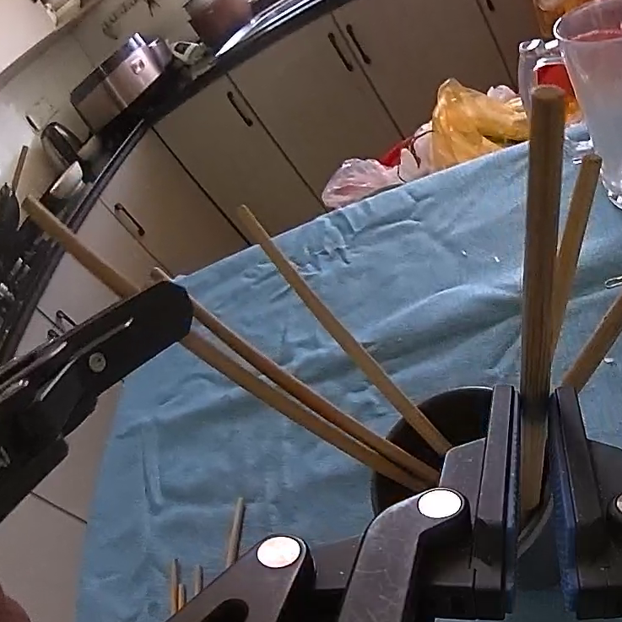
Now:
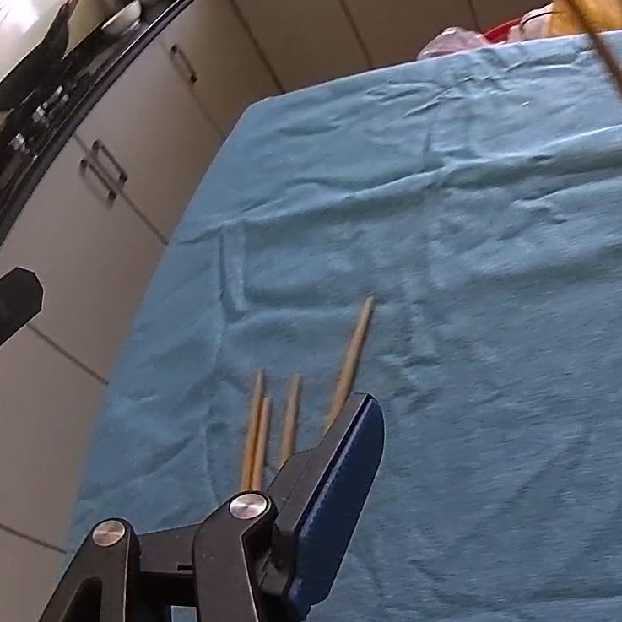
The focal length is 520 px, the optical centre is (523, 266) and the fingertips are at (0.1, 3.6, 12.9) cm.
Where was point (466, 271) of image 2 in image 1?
[307, 472]
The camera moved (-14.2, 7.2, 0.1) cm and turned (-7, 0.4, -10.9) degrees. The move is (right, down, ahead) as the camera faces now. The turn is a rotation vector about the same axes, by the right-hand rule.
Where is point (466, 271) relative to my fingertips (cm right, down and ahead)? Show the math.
Match in image 1: (307, 472)
Lens distortion: too large to triangulate
Estimated depth ≈ 34.6 cm
Right of the camera = (x − centre x) × depth / focal length = (466 − 523) × 34.6 / 520 = -3.8 cm
Down from the camera = (y − centre y) × depth / focal length = (271 − 266) × 34.6 / 520 = 0.3 cm
From the fingertips = (right, down, depth) − fingertips = (-3.8, 0.3, 34.6) − (0.1, 3.6, 12.9) = (-3.9, -3.3, 21.7) cm
Is that point where the fingertips would close? no
